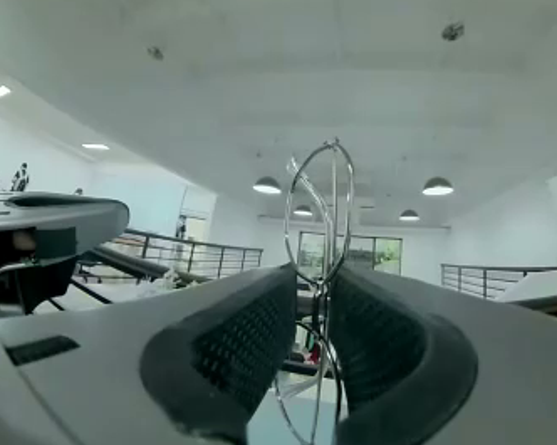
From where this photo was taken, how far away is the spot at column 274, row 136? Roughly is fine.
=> approx. 5.2 m
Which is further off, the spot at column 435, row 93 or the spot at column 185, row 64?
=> the spot at column 185, row 64
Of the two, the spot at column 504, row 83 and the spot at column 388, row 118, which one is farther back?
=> the spot at column 388, row 118
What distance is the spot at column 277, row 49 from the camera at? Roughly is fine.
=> approx. 2.8 m
